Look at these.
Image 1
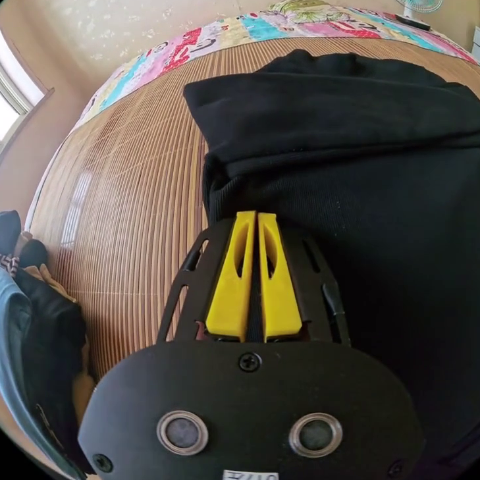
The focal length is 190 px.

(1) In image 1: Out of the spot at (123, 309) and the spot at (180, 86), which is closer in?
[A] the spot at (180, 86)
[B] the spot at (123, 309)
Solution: [B]
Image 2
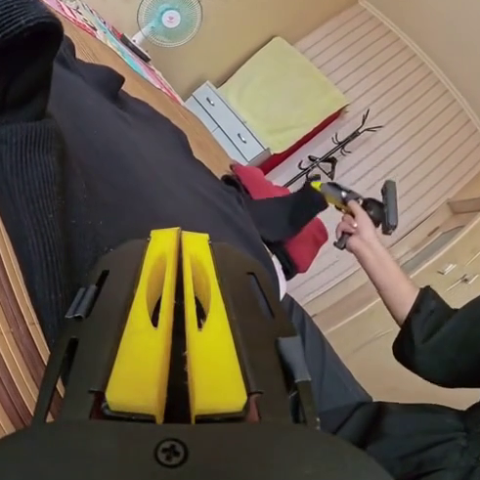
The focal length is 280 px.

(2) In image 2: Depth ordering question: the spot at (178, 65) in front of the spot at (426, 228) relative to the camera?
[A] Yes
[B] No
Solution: [A]
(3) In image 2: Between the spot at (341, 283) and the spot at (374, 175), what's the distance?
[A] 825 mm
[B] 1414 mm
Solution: [B]
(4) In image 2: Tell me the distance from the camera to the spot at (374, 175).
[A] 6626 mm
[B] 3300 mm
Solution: [B]
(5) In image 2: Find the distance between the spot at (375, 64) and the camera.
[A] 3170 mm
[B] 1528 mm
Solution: [A]
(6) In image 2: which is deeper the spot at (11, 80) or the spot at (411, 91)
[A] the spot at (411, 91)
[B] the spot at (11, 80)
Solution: [A]
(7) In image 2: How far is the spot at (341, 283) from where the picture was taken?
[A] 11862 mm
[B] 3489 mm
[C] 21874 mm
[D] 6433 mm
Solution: [B]
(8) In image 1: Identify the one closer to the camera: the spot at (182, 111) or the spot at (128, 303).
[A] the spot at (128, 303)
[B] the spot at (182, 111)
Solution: [A]
